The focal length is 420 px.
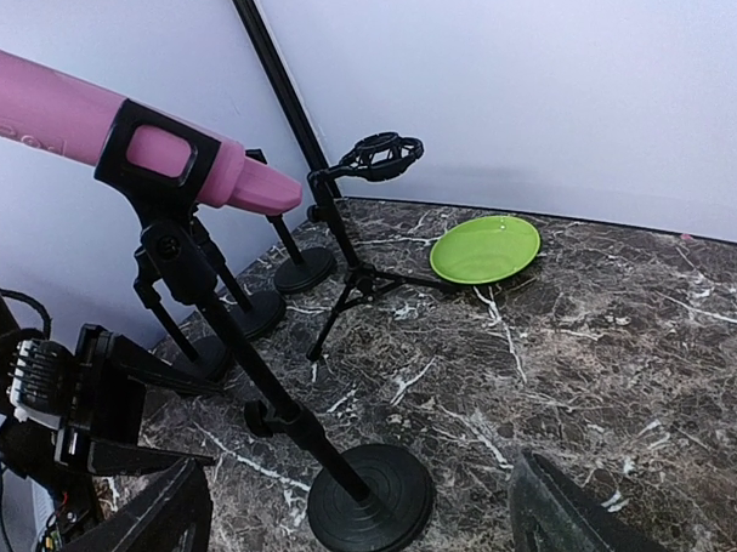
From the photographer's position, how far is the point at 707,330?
318 mm

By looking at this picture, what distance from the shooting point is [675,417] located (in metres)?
0.273

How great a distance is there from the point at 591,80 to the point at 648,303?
279 millimetres

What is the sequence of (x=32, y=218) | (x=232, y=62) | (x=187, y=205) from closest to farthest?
1. (x=187, y=205)
2. (x=32, y=218)
3. (x=232, y=62)

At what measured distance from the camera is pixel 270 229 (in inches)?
34.61

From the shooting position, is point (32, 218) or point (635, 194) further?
point (32, 218)

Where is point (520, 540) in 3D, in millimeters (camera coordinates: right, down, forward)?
(40, 69, 88)

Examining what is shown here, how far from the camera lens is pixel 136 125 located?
0.457 ft

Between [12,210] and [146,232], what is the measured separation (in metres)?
0.603

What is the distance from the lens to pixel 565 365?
0.367 meters

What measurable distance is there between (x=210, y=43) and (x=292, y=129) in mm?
264

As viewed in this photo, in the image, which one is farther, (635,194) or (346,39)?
(346,39)

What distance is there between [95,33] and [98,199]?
0.304 meters

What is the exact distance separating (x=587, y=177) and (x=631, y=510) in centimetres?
43.7

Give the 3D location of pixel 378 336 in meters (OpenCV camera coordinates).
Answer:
(0.012, 0.074, 0.504)

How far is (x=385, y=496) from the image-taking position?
0.311 metres

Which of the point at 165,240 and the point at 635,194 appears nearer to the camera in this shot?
the point at 165,240

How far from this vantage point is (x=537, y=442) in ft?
1.043

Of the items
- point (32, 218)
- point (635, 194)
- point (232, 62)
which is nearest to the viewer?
point (635, 194)

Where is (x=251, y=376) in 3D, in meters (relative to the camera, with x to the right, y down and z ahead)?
(-0.065, 0.056, 0.222)

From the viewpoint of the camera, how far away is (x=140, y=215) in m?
0.164

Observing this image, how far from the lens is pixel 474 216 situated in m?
0.646

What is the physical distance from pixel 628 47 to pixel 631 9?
0.048 m
